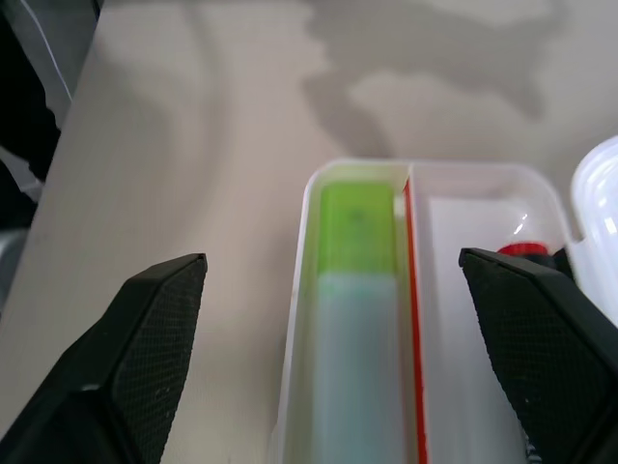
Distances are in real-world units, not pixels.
The distance from the spot at <473, 23> to the spot at <26, 289> is 27 cm.
The spot at <247, 373> is at a depth of 13 cm.
The camera's distance to the spot at <168, 277> comes out to 8 cm.
